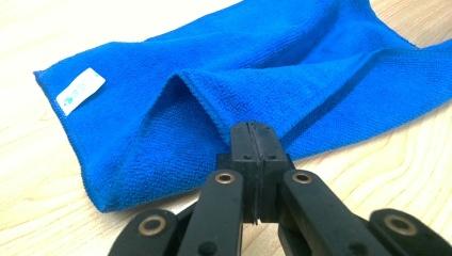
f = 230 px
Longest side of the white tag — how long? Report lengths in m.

Around 0.035 metres, longest side.

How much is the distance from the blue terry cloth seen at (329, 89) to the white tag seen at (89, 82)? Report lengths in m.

Roughly 0.173 metres.

